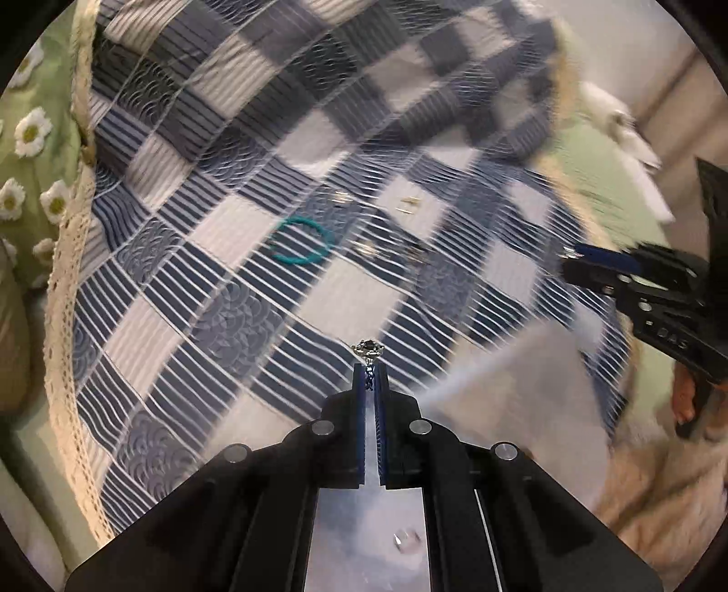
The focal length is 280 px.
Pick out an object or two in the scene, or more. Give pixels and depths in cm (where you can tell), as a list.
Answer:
- white container [514, 401]: 24.1 cm
- blue patterned cloth [204, 283]: 23.2 cm
- turquoise bead bracelet [299, 247]
- dark stone [368, 346]

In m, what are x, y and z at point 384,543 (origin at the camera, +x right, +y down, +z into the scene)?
(0.019, 0.207, 0.174)

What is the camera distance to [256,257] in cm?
25.3

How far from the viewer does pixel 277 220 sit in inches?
10.73

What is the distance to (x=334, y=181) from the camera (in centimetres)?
30.6

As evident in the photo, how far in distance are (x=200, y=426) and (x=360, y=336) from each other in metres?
0.159

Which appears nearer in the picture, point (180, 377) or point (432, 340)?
point (180, 377)

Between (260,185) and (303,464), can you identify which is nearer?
(303,464)

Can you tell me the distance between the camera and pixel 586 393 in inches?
7.36

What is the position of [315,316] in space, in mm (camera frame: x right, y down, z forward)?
(-41, 12, 241)

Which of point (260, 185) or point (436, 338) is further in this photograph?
point (260, 185)

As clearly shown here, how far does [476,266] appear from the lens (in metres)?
0.297

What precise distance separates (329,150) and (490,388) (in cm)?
32.7

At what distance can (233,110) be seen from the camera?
230 millimetres

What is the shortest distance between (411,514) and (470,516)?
197 millimetres

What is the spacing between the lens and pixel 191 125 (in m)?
0.222

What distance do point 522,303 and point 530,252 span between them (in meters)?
0.083

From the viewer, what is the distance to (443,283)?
279 mm
